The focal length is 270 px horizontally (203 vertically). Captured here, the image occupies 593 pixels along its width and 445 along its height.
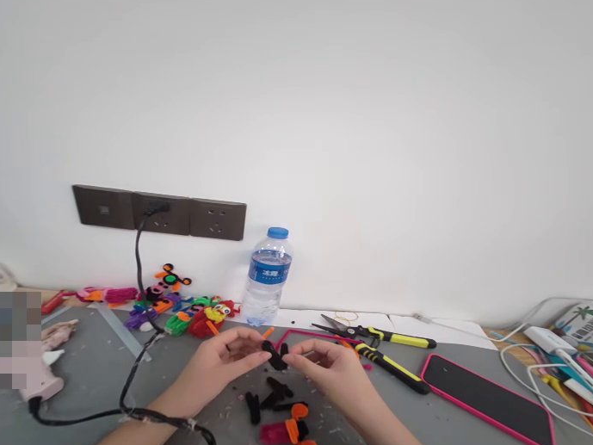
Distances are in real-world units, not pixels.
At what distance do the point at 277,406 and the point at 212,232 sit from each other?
1.032ft

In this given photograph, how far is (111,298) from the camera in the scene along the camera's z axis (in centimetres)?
43.7

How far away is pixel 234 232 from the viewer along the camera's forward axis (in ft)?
1.389

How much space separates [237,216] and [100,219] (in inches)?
8.48

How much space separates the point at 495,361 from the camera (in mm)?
445

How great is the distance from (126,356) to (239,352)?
16.6 centimetres

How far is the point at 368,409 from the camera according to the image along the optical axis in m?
0.254

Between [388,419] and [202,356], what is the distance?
0.208 m

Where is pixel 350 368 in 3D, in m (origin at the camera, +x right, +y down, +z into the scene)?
(0.058, 0.211, 0.287)

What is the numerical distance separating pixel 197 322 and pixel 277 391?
166mm

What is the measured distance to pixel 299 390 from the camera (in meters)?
0.335

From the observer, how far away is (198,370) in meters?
0.285

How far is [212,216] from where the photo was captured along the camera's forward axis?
1.329ft

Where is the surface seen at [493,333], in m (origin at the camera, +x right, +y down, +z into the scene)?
(0.377, 0.283, 0.523)

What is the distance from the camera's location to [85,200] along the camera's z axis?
1.272ft

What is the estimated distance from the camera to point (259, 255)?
0.404m

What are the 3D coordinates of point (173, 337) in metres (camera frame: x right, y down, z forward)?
(-0.192, 0.236, 0.398)
